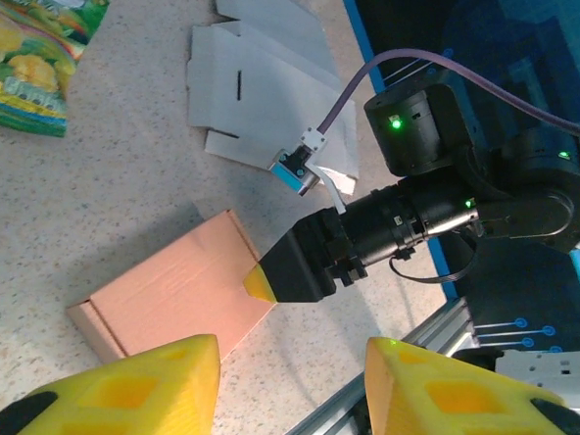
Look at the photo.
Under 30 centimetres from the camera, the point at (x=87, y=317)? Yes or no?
Yes.

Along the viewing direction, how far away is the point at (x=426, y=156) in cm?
27.8 centimetres.

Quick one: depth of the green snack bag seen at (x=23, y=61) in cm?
26.5 centimetres.

